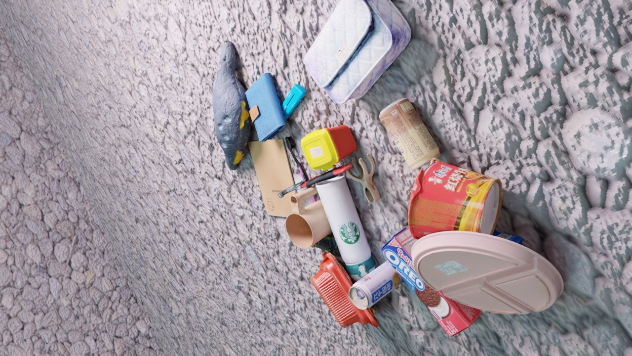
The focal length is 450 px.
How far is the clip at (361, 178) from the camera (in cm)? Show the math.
Edges: (367, 153), (374, 202)
True size parallel to the image plane ≈ 9.6 cm
Size in pixels = sqrt((374 - 367)^2 + (202 - 153)^2) = 49 px
Depth = focal length * true size / size in pixels = 450 * 9.6 / 49 = 88.2 cm
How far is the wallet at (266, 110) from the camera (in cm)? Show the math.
Edges: (256, 80), (274, 136)
True size parallel to the image plane ≈ 13.5 cm
Size in pixels = sqrt((274 - 256)^2 + (136 - 80)^2) = 59 px
Depth = focal length * true size / size in pixels = 450 * 13.5 / 59 = 103.0 cm
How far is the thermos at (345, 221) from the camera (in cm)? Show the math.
Edges: (329, 178), (364, 276)
True size parallel to the image plane ≈ 22.1 cm
Size in pixels = sqrt((364 - 329)^2 + (276 - 178)^2) = 104 px
Depth = focal length * true size / size in pixels = 450 * 22.1 / 104 = 95.6 cm
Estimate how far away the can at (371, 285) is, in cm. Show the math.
Edges: (352, 302), (395, 269)
True size parallel to the image plane ≈ 10.8 cm
Size in pixels = sqrt((395 - 352)^2 + (302 - 269)^2) = 54 px
Depth = focal length * true size / size in pixels = 450 * 10.8 / 54 = 90.0 cm
